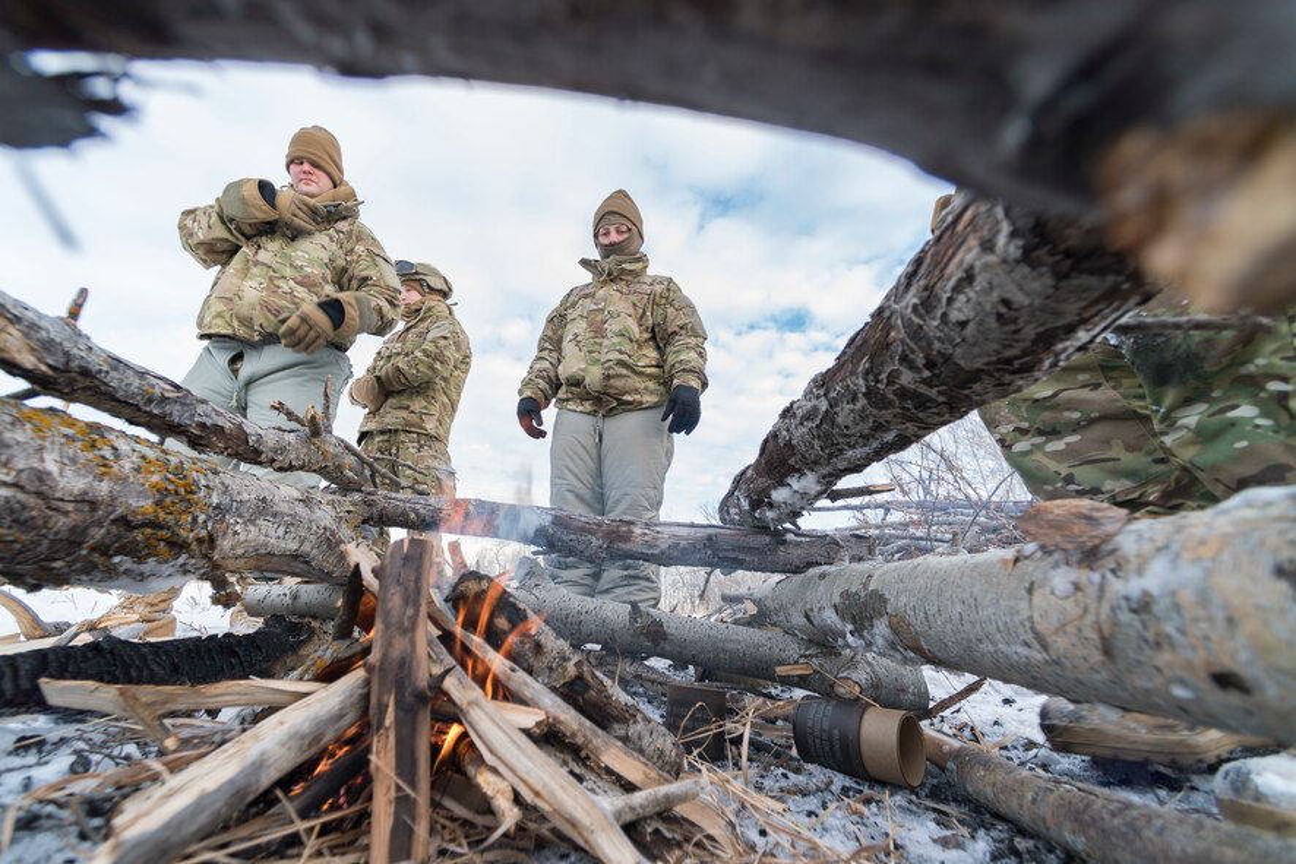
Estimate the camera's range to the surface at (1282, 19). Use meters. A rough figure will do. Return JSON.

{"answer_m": 0.6}

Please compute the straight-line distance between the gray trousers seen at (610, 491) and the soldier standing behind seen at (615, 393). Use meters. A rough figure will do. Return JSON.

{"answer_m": 0.4}

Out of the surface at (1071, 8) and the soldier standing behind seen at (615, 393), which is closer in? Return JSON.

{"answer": "surface at (1071, 8)"}

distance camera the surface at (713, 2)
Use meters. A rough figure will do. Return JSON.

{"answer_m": 0.6}

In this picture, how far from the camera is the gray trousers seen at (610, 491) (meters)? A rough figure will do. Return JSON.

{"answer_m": 2.8}

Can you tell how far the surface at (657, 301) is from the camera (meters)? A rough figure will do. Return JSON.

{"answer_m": 3.0}

